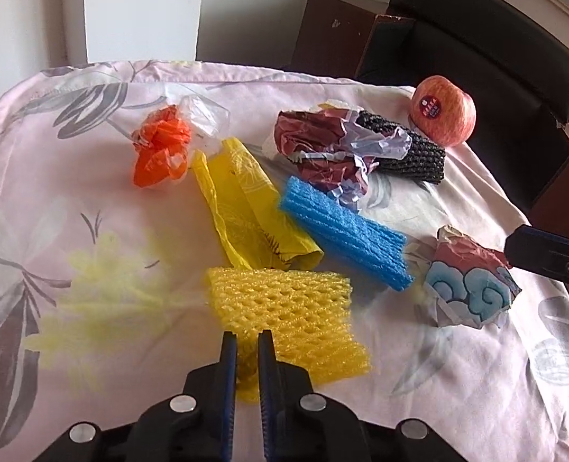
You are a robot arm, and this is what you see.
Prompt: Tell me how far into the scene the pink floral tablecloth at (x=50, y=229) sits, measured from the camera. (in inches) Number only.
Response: 6.1

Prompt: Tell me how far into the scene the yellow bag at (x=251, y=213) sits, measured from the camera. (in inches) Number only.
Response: 7.3

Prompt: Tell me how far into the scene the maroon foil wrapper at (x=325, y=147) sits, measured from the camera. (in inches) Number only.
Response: 8.5

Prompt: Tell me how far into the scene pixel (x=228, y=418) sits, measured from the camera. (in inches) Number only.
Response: 2.8

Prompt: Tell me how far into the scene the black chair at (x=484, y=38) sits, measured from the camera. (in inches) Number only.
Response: 32.0

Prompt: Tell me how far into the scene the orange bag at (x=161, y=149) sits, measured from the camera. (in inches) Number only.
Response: 7.1

